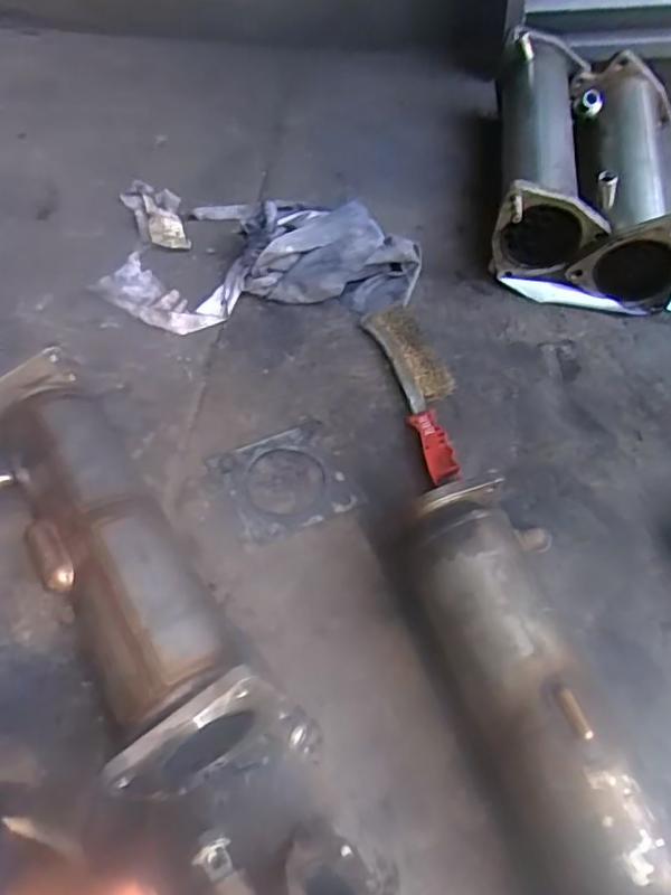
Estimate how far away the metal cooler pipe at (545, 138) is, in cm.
74.7
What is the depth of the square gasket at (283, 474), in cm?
59.6
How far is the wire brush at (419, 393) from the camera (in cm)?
64.2
